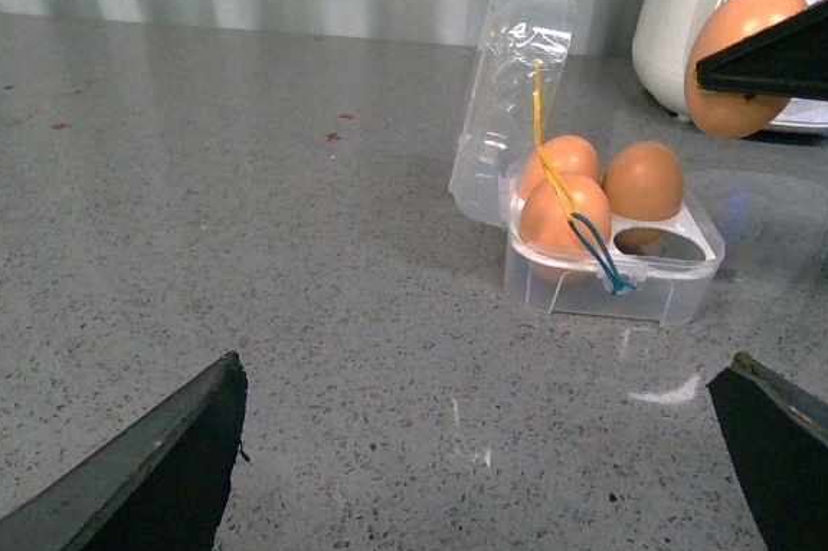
[request] how far till the fingertips are even with the egg at <732, 115>
[cm] Return JSON.
[reply] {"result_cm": 12.6}
[request] how far till the fingertips are even with the box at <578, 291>
[cm] Return JSON.
[reply] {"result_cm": 13.6}
[request] How far should you strafe to line up with the box? [cm] Return JSON. Positive means right.
[reply] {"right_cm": 5.8}
[request] If I want the fingers aimed exactly at the egg at <732, 115>, how do I shift them without going forward? [cm] Return JSON. Use signs: + is right and up.
[reply] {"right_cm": 10.1, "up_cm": 0.9}
